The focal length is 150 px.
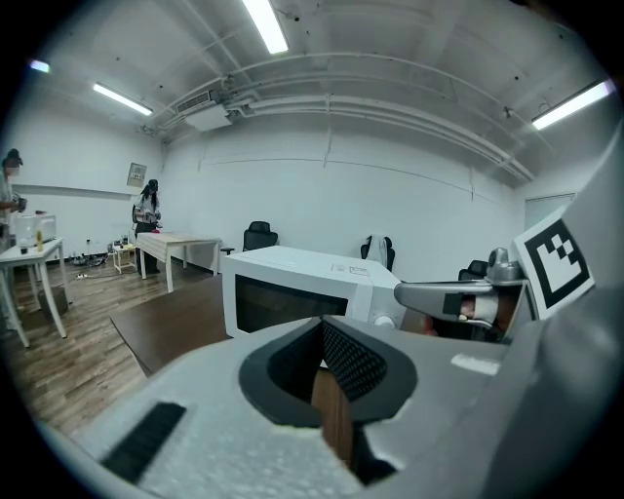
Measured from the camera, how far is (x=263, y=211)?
222.0 centimetres

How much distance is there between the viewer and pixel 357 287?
0.28m

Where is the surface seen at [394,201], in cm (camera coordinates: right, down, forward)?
(112.8, -65.7, 193.1)

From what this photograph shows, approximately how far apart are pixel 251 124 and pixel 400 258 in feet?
11.38

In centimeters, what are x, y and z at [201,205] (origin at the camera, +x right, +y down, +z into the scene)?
(-222.8, -81.5, 240.6)

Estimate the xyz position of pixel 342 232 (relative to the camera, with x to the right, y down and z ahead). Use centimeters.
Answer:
(38.2, -20.6, 206.8)

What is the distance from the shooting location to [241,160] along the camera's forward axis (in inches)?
87.62

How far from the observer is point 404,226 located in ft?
6.35

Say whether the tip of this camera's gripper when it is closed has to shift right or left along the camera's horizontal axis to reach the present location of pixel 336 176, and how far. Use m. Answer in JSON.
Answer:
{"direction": "right", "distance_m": 0.299}

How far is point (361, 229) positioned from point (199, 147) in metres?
3.72

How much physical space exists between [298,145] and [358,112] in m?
1.02

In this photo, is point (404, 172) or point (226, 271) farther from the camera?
point (404, 172)

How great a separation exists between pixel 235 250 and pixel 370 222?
2215 mm

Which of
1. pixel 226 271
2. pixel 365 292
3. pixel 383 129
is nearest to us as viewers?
pixel 365 292

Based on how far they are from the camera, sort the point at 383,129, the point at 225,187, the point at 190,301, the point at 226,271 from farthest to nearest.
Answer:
the point at 225,187
the point at 383,129
the point at 190,301
the point at 226,271

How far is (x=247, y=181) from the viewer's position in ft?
7.32

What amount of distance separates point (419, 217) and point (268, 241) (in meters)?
2.23

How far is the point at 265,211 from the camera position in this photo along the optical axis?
7.269 feet

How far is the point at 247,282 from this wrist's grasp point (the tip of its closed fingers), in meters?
0.28

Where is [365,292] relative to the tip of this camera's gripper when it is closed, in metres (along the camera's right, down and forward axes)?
(0.089, 0.037, 0.165)

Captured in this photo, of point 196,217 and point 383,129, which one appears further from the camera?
point 196,217

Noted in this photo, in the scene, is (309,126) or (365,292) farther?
(309,126)

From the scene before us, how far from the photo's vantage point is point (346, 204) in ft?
6.67

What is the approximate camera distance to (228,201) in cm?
230.6

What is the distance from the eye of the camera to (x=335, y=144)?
1.99 metres

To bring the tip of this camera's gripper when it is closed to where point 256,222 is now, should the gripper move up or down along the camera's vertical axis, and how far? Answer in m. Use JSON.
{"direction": "up", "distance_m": 0.409}

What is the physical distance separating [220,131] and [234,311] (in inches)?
142.94
